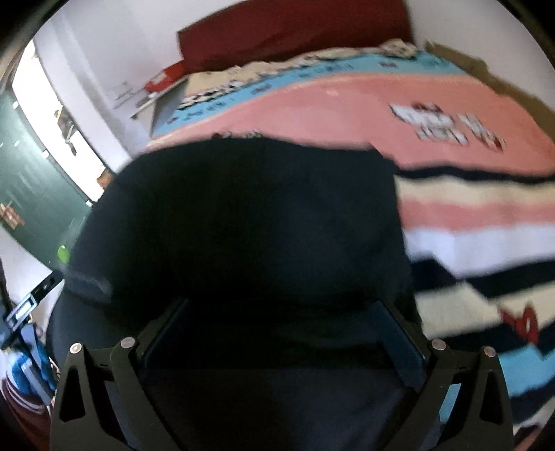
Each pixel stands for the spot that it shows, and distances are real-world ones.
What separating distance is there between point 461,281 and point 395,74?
78.7 centimetres

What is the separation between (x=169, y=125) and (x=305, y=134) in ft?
2.809

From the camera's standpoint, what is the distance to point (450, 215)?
204mm

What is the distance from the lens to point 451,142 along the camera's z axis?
27.7 cm

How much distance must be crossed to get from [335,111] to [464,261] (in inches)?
16.64

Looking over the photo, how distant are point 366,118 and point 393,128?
0.071 meters

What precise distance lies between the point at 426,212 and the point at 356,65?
0.816m

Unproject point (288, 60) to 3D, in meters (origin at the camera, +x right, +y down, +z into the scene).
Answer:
(0.032, -1.042, 0.942)

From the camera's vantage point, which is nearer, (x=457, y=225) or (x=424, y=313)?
(x=424, y=313)

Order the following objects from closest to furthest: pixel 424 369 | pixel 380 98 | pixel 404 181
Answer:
pixel 424 369, pixel 404 181, pixel 380 98

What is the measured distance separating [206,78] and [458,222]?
1.447 m

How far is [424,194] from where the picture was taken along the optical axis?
232 mm

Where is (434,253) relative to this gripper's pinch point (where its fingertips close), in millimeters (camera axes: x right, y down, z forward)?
(156, -20, 54)

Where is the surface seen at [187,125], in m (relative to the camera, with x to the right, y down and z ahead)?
(-0.400, -0.468, 0.740)

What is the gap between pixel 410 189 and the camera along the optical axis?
24.3 centimetres

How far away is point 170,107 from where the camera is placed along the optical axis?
43.98 inches

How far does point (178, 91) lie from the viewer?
3.573 ft

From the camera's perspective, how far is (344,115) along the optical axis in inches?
16.28

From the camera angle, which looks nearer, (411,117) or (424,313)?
(424,313)

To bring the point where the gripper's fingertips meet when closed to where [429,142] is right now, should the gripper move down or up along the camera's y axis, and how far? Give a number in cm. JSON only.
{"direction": "up", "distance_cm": 21.0}

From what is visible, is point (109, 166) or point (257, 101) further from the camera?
point (109, 166)

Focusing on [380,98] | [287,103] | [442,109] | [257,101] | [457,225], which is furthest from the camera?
[257,101]

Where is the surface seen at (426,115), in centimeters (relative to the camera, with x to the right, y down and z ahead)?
(32.3, -27.8, 34.6)

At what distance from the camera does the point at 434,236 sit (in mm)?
195

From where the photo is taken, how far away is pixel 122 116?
0.888 metres

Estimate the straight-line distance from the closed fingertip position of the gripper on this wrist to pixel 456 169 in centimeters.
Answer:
32.4

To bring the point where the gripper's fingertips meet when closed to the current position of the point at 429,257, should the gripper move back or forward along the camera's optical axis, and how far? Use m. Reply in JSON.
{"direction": "forward", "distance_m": 0.053}
